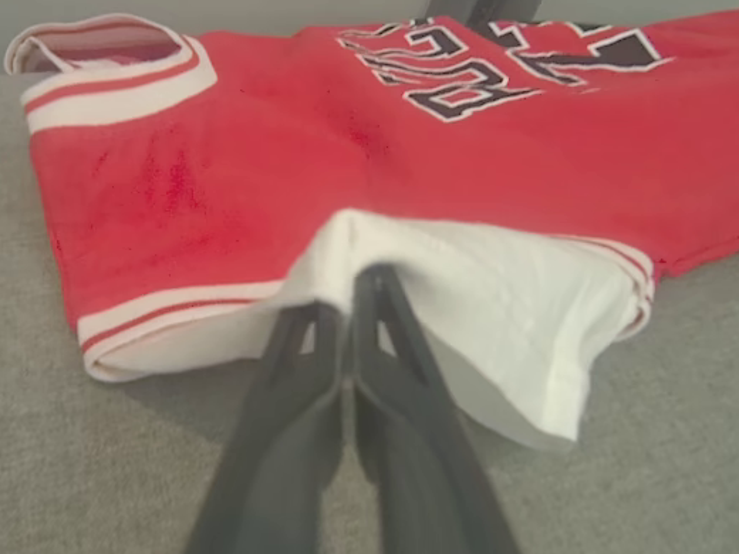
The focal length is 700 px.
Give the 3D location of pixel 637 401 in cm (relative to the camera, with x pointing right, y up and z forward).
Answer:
(8.8, -4.1, 23.2)

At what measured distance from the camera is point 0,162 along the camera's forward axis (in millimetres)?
213

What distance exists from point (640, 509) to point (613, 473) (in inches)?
0.47

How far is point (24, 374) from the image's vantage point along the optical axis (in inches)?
7.05

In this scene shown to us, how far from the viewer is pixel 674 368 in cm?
24.6

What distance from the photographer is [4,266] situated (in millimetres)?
195

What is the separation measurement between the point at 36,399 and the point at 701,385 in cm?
21.2

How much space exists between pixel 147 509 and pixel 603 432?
5.38 inches

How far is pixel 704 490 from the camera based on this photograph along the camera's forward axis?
0.724ft

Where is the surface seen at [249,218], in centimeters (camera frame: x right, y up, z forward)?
(-3.6, 1.8, 21.1)

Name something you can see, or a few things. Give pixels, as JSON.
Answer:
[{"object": "jersey", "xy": [726, 127]}]

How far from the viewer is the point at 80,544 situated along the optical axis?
16.1 centimetres

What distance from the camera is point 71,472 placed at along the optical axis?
16.9 centimetres

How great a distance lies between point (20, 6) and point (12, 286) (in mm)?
298

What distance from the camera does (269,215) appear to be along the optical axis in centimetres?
21.3
